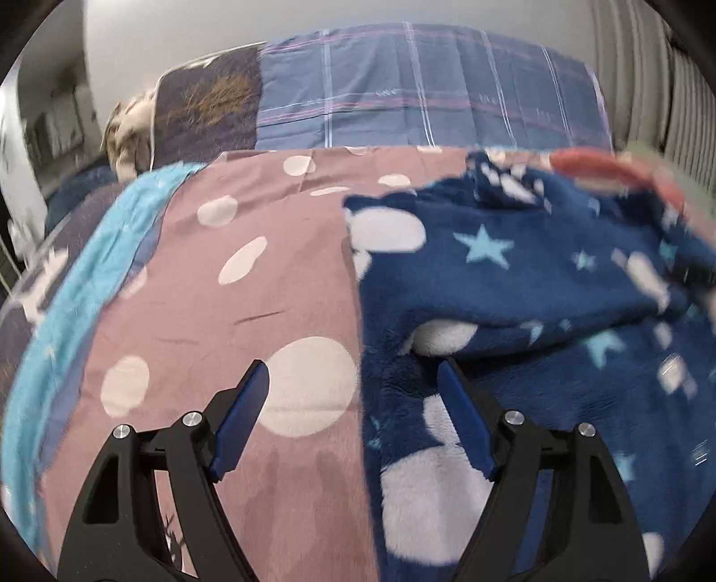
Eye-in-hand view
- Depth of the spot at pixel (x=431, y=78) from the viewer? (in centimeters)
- Around 70.2 cm.
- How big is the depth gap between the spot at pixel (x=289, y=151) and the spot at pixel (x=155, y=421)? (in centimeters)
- Around 40.8 cm.
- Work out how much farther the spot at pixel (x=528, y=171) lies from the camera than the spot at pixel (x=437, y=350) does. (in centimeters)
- Around 16.3 cm.
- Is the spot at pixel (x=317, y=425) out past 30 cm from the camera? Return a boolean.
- False
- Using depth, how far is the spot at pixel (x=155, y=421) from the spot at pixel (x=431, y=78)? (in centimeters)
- Around 108.3 cm.
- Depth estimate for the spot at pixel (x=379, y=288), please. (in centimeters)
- Around 19.4 cm.
